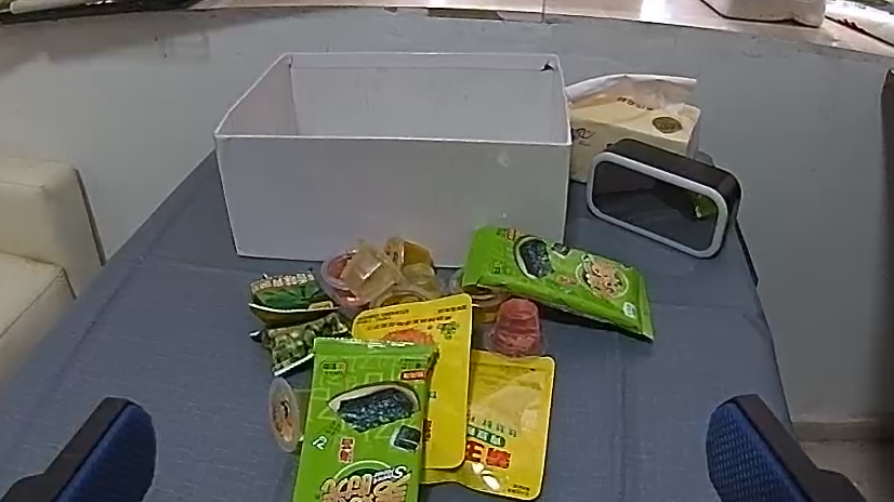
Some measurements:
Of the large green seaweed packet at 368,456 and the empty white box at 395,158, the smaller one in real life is the large green seaweed packet.
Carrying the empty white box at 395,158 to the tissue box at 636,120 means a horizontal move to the right in the frame.
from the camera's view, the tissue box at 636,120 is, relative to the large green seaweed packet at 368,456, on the right.
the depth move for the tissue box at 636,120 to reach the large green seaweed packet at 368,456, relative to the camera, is closer
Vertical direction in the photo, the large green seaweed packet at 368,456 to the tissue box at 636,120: up.
